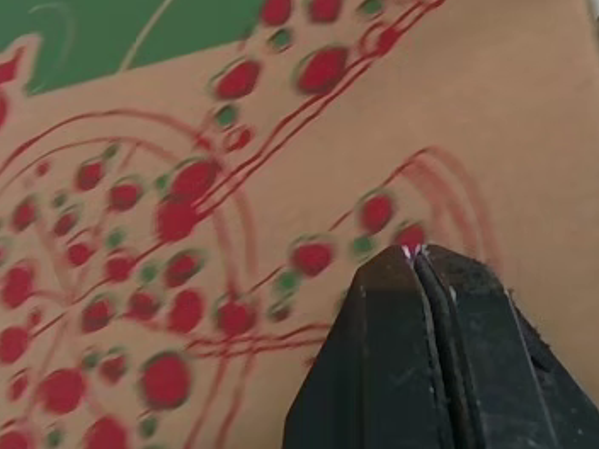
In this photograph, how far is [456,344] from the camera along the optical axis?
71 mm

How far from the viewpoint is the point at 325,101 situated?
13.0 centimetres

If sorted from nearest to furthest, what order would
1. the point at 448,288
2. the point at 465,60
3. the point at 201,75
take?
the point at 448,288
the point at 465,60
the point at 201,75

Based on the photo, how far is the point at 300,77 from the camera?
0.443 feet

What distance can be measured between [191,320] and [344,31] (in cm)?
6.4

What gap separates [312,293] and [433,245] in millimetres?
22

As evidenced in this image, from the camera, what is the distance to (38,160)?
0.158m

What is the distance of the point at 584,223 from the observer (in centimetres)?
9.7

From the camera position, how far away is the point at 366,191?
11.7 centimetres

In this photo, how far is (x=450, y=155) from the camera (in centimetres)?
11.2

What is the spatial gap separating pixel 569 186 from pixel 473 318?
37 millimetres

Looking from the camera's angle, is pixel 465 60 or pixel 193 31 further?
pixel 193 31

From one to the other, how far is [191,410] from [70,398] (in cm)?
2.6

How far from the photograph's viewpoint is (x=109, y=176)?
0.146 meters

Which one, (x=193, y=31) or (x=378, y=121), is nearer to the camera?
(x=378, y=121)

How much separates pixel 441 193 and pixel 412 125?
0.016m

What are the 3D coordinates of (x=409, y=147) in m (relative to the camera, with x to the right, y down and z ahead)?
(0.019, -0.014, 0.117)

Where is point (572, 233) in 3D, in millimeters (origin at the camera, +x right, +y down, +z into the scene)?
(40, 1, 97)

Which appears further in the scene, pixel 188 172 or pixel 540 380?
pixel 188 172

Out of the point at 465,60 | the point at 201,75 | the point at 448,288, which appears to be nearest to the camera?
the point at 448,288

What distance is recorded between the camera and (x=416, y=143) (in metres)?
0.116

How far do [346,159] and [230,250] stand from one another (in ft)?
0.088

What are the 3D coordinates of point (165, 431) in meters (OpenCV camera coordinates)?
(-0.022, 0.034, 0.113)
